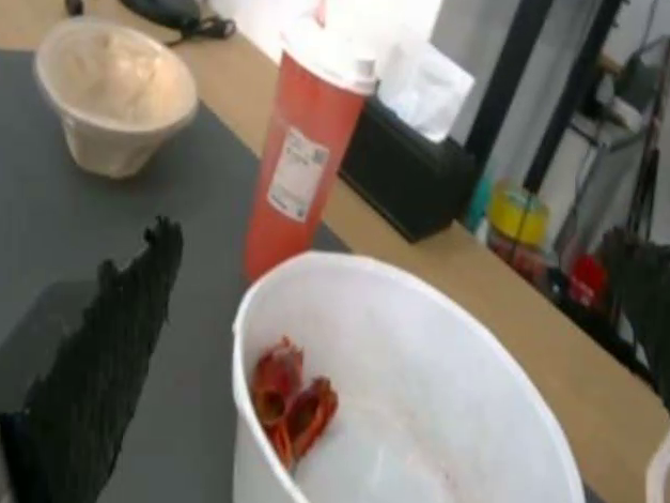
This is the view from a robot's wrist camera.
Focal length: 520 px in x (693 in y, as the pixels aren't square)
What is the distance between the spot at pixel [614, 123] and the spot at pixel [549, 92], measured point to point, in mm? Use a full sentence.
=> The segment joining the spot at pixel [614, 123] and the spot at pixel [549, 92] has a length of 834 millimeters.
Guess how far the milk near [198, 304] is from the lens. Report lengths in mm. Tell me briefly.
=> No milk in view, so I can't say.
